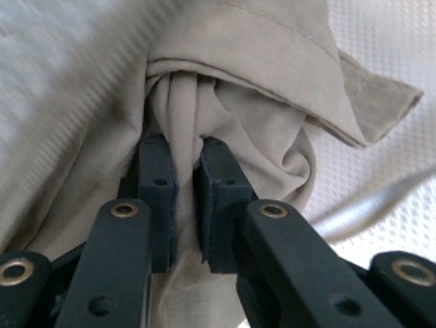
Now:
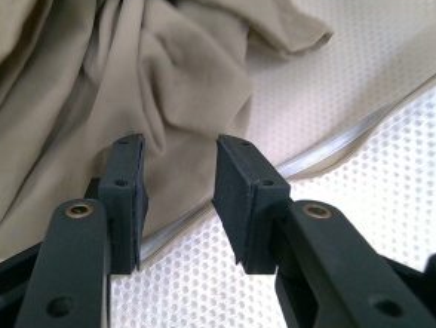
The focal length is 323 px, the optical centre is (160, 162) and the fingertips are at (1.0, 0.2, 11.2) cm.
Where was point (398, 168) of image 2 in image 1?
[428, 240]
